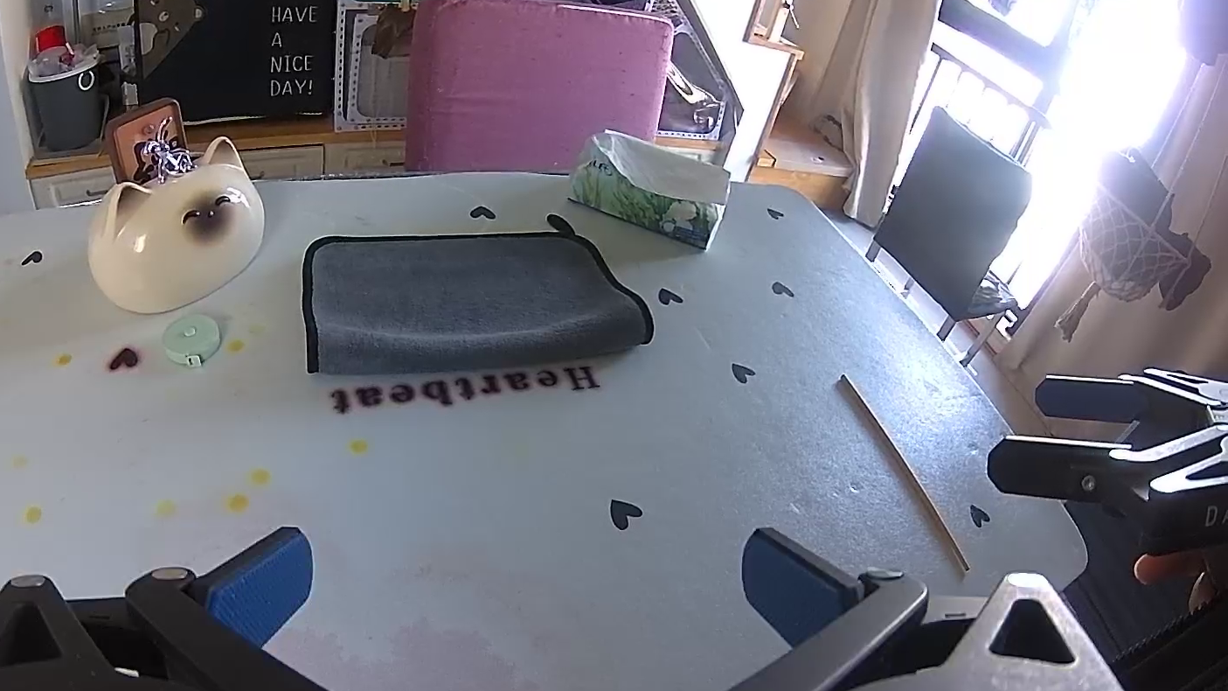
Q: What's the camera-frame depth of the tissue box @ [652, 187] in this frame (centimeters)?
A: 69.2 centimeters.
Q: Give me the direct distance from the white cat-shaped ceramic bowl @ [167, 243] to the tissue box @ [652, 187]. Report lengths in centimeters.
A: 50.0 centimeters.
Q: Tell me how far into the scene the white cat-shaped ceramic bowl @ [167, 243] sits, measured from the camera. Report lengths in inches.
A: 19.0 inches.
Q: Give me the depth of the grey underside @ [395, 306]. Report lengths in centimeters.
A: 55.5 centimeters.
